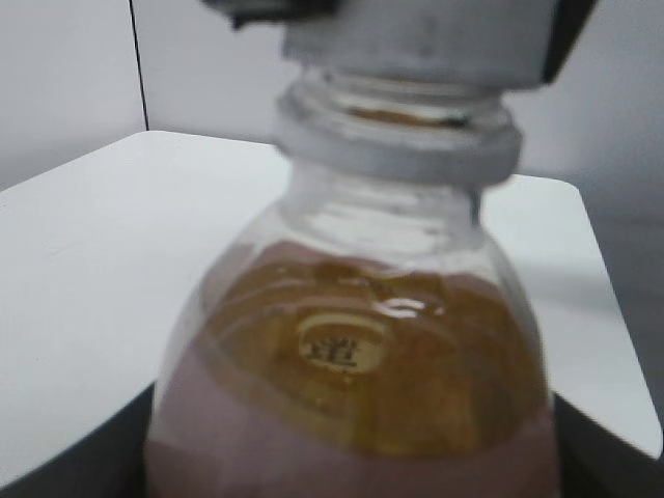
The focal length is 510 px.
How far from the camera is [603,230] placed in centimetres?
60.3

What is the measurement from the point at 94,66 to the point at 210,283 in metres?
0.434

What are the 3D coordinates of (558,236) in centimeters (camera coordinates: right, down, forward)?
(20.8, 0.4, 47.2)

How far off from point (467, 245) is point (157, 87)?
1.639 feet

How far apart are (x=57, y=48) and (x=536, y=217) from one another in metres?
0.574

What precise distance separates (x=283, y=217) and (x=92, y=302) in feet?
0.608

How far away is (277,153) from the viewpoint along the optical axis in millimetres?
653

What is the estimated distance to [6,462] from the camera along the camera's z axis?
0.234 m

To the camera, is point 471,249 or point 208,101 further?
point 208,101

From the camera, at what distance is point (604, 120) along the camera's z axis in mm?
554

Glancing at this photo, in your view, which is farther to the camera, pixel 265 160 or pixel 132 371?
pixel 265 160

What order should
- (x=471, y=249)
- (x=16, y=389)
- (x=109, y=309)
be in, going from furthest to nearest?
(x=471, y=249), (x=109, y=309), (x=16, y=389)

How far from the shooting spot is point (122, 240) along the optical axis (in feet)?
1.433

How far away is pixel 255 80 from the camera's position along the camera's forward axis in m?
0.663

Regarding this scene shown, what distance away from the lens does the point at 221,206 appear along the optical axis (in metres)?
0.506

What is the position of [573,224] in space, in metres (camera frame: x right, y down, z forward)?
(0.232, -0.007, 0.495)

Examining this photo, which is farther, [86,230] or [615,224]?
[615,224]

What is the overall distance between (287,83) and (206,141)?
0.138 m

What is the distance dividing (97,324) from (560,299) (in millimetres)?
323

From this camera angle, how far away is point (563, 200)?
545 millimetres

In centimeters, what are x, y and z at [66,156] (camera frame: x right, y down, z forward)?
(-33.6, -9.6, 65.3)

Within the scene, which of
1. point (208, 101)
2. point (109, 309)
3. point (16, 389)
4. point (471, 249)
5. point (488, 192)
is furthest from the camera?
point (208, 101)

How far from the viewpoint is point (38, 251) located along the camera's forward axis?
0.412m
